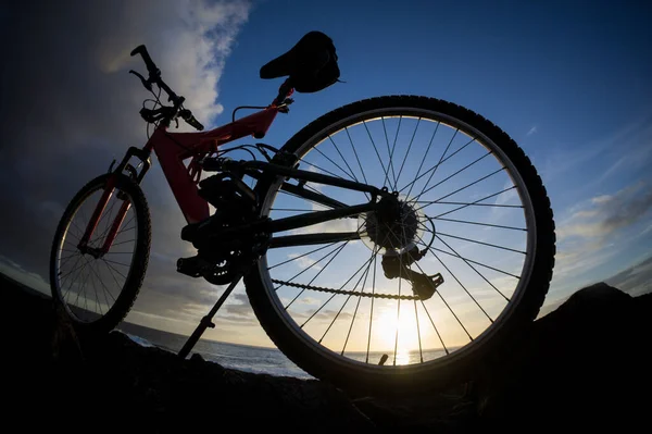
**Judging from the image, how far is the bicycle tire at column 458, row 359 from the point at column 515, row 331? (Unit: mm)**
about 131 mm

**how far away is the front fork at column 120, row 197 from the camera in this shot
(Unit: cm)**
about 114 cm

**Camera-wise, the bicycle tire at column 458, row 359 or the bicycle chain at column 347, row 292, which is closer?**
the bicycle tire

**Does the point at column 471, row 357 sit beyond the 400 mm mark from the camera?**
yes

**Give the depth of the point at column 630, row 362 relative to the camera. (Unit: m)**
about 0.59 m

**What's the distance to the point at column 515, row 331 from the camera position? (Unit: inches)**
about 28 in

